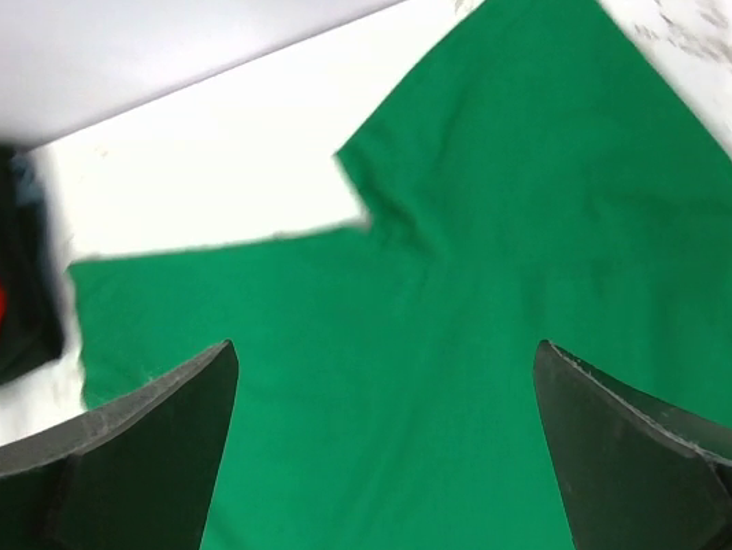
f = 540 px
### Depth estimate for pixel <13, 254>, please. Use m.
0.532 m.

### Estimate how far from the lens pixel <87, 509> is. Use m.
0.078 m.

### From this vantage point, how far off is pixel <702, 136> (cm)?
23.2 cm.

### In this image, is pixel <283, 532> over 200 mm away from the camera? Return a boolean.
True

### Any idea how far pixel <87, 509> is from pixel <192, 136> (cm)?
39.8 cm.

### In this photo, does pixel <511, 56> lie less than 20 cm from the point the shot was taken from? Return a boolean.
False

